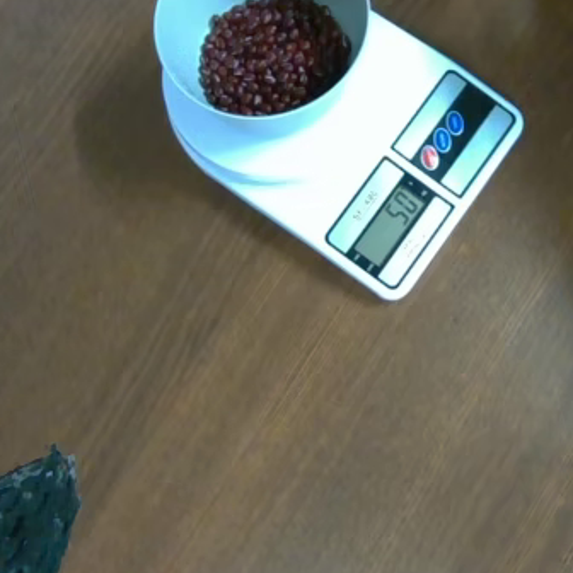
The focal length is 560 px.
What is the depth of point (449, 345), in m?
0.355
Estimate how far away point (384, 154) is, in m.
0.354
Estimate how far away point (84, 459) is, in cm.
35.4
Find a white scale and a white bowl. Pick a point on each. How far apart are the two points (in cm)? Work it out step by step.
White scale: pixel (369, 181), depth: about 35.1 cm
White bowl: pixel (176, 34), depth: about 32.0 cm
Offset in the image plane: about 13.8 cm
Depth offset = 35.1 - 32.0 = 3.1 cm
Total distance = sqrt(offset in the image plane^2 + depth offset^2) = sqrt(13.8^2 + 3.1^2) = 14.1 cm
